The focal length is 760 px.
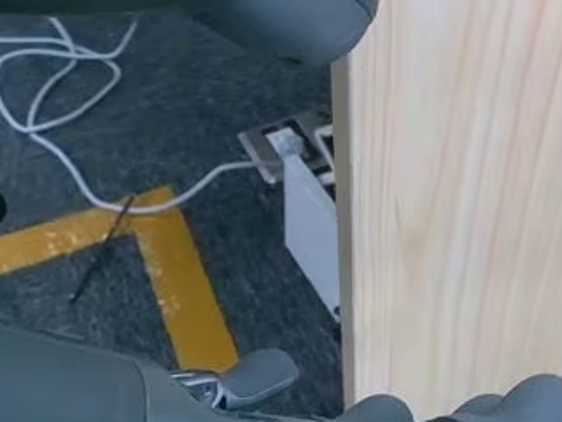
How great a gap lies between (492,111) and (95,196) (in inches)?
30.90

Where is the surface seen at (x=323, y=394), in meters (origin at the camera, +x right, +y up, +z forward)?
(0.045, -0.187, 0.772)

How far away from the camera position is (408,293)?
1.049 ft

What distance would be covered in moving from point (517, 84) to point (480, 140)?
2.5 centimetres

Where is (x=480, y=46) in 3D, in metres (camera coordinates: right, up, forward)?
(0.065, 0.053, 0.237)

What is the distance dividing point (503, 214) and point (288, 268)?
0.58m

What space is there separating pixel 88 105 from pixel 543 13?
3.074ft

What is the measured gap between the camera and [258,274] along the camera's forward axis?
88.0 cm

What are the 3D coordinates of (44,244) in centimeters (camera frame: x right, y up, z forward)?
(-27.7, -3.9, 93.8)

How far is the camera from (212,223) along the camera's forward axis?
93.7 centimetres

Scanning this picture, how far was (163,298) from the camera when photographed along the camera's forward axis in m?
0.87

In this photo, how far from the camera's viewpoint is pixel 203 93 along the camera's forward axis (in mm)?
1102

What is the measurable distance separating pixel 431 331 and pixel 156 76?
0.87 m

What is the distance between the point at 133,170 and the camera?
101.1cm

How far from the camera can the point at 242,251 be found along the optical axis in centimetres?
90.6

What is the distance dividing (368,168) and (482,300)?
0.13m

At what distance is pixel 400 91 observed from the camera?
0.24 meters

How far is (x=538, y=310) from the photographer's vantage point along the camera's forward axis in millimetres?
378
